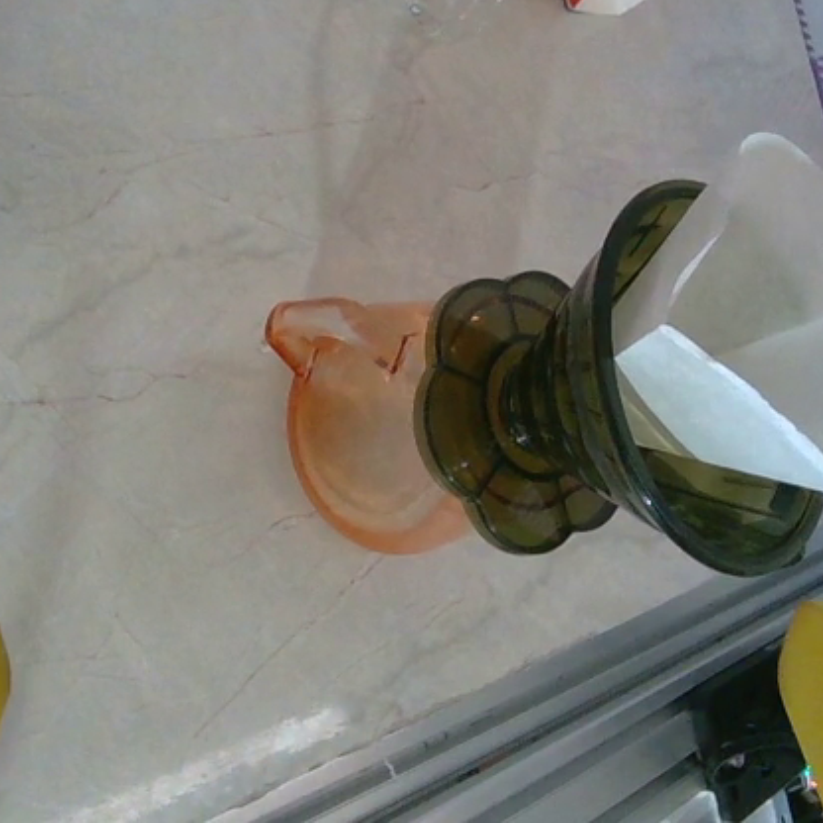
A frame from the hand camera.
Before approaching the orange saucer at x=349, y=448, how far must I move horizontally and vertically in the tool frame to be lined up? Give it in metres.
The in-plane displacement from the gripper axis to the orange saucer at x=349, y=448 amounts to 0.015 m left and 0.099 m down.
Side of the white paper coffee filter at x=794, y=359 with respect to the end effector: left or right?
Confirmed: right.
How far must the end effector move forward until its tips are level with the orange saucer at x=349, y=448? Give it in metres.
The orange saucer at x=349, y=448 is 0.194 m ahead.
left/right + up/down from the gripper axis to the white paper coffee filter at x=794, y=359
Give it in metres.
The gripper should go 0.114 m right and 0.024 m down.
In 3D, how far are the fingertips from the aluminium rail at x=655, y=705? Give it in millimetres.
Estimated at 375 mm.
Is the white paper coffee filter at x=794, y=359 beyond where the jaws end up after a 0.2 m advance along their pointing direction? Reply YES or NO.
NO.
